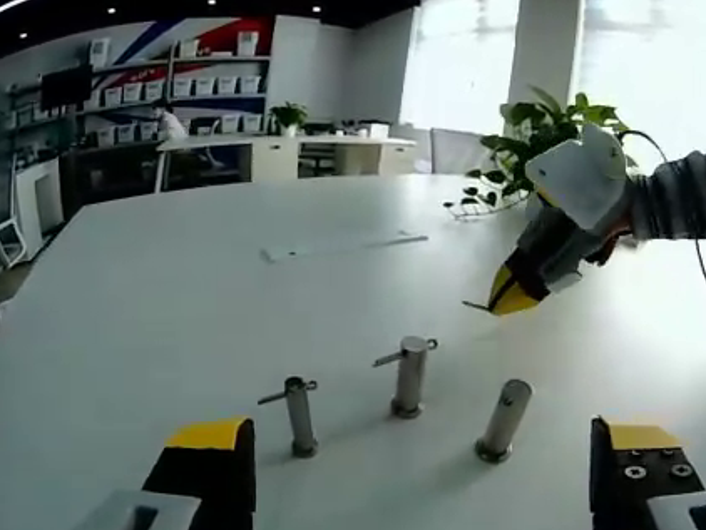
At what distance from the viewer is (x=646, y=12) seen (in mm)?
1365

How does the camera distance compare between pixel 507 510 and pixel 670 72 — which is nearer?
pixel 507 510

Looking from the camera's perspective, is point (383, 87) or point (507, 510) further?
point (383, 87)

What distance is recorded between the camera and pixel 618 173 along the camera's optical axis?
18.8 cm

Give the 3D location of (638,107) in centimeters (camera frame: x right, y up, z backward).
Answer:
(192.3, 113.4, -168.6)

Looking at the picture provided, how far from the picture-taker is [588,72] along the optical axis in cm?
197.9

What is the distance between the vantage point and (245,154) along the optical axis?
9.990 ft

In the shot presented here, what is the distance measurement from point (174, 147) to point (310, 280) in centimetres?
274.2

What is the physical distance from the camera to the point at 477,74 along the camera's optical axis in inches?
122.30

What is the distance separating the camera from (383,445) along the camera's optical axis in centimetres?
22.9

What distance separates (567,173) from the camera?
0.21 meters

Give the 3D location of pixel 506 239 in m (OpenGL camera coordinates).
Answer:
(0.310, 0.052, -0.672)

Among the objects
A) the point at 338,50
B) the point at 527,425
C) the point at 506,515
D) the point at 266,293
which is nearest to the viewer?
the point at 506,515

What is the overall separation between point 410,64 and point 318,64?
172.8 centimetres

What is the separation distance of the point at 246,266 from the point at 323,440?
316 mm

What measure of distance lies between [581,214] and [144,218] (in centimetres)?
80.6

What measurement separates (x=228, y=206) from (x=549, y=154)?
28.03 inches

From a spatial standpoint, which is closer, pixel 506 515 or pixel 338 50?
pixel 506 515

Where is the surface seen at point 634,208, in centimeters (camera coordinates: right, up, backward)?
(22.6, 4.8, -21.8)

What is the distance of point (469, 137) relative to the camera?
71.27 inches

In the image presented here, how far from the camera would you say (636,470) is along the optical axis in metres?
0.06

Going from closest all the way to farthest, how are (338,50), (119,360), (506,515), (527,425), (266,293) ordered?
(506,515) < (527,425) < (119,360) < (266,293) < (338,50)

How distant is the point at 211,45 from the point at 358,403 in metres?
5.78
